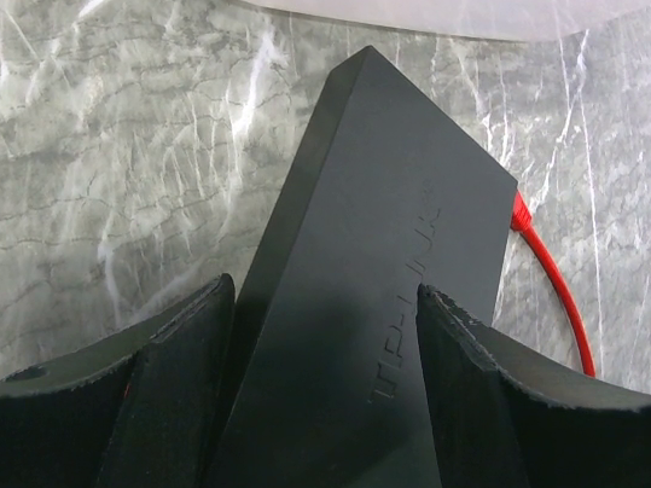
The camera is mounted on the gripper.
Query: Estimate how far from the lens the black TP-Link switch seen at 368,307 is.
Result: Estimated at 15.7 centimeters.
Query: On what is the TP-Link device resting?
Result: A streaked, marble-like surface
Query: If you measured from the camera, would the spot at 261,17 or the spot at 498,45 be closer?
Result: Closer: the spot at 261,17
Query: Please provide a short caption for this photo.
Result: TP-Link device in front of gripper fingers
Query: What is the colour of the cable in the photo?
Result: Red
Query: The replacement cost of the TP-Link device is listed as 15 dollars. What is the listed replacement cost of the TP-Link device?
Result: The listed replacement cost is 15 dollars.
